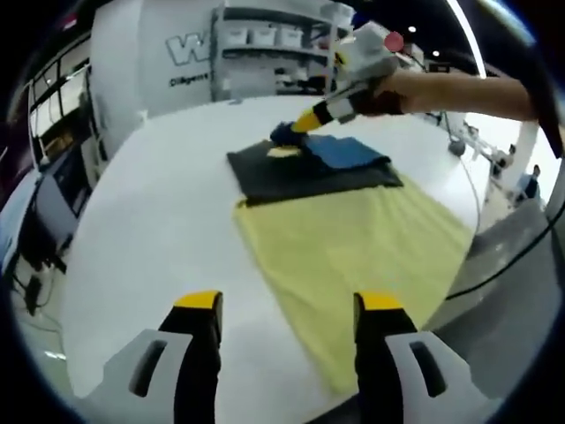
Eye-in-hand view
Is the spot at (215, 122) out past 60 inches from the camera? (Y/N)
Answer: N
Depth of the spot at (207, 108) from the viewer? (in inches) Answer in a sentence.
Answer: The camera sees the spot at (207, 108) at a depth of 30.5 inches.
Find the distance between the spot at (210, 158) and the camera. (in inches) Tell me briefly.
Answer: The spot at (210, 158) is at a depth of 14.5 inches.
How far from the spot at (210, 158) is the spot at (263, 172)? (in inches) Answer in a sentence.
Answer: A string stretched from the spot at (263, 172) to the spot at (210, 158) would measure 5.6 inches.
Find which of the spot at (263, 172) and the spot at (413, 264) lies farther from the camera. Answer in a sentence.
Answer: Measured from the camera, the farther of the spot at (263, 172) and the spot at (413, 264) is the spot at (263, 172).
